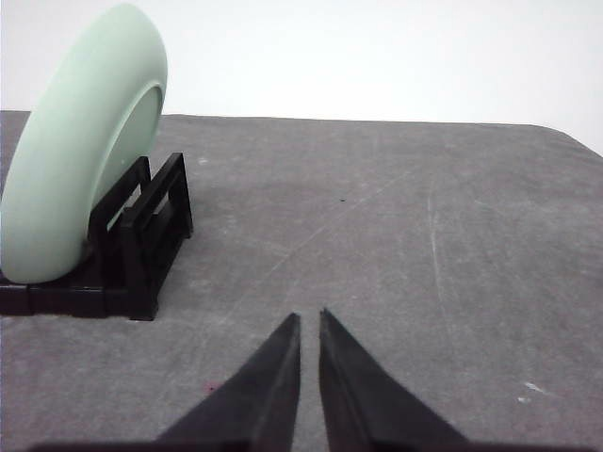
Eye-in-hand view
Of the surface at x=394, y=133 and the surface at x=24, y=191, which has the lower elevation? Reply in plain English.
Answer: It's the surface at x=394, y=133.
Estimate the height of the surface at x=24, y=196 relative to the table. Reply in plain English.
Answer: Its height is 0.111 m.
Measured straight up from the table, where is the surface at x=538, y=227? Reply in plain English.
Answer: Its height is 0.000 m.
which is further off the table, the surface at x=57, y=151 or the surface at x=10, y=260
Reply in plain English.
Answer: It's the surface at x=57, y=151.
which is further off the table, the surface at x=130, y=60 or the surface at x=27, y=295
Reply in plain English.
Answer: It's the surface at x=130, y=60.
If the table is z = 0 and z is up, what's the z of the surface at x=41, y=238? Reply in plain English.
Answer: Its height is 0.082 m.
